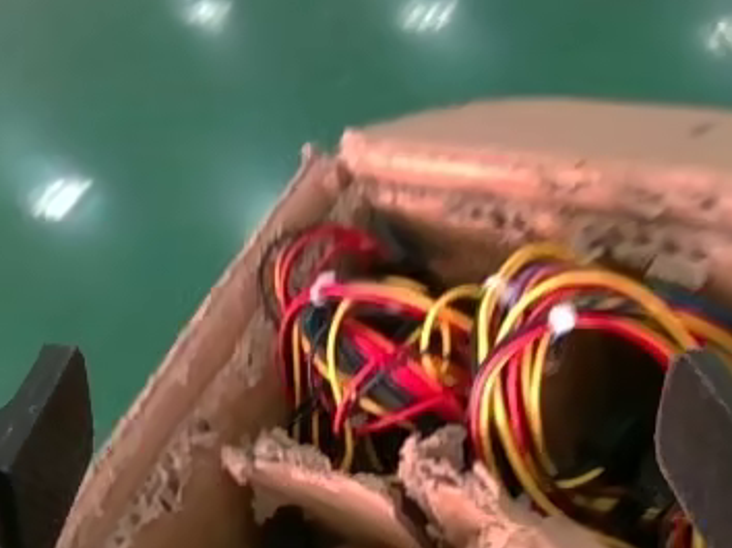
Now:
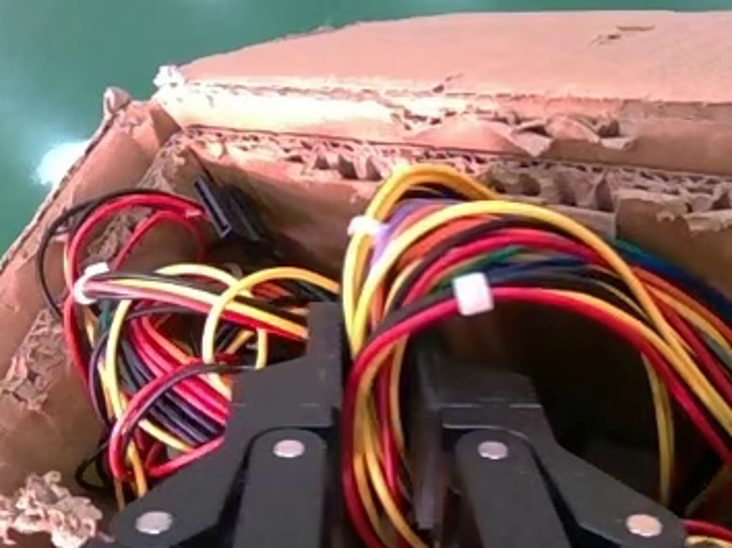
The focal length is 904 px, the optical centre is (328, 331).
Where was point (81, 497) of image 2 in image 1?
[307, 445]
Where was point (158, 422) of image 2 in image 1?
[370, 394]
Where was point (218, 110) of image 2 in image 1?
[393, 168]
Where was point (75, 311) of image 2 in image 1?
[297, 311]
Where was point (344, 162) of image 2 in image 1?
[495, 213]
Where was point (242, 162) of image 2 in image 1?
[408, 207]
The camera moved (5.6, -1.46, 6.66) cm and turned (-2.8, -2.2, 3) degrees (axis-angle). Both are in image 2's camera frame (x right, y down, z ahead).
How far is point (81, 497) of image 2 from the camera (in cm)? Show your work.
In image 1: (307, 445)
Lens distortion: small
Corrected for the turn = (307, 445) rotated by (2.8, 2.2, -3) degrees = (347, 400)
Parallax in x = 347 - 81 = 266 px
Pixels from centre = 347 - 328 = 19 px
Depth = (focal length * move right - pixels from centre * move ahead) / parallax = (904 * 5.6 - 19 * 6.66) / 266 = (5062.4 - 126.54) / 266 = 4935.86 / 266 = 18.6 cm
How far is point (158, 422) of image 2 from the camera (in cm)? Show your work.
In image 1: (370, 394)
Lens distortion: small
Corrected for the turn = (370, 394) rotated by (2.8, 2.2, -3) degrees = (407, 347)
Parallax in x = 407 - 158 = 249 px
Pixels from centre = 407 - 328 = 79 px
Depth = (focal length * move right - pixels from centre * move ahead) / parallax = (904 * 5.6 - 79 * 6.66) / 249 = (5062.4 - 526.14) / 249 = 4536.26 / 249 = 18.2 cm
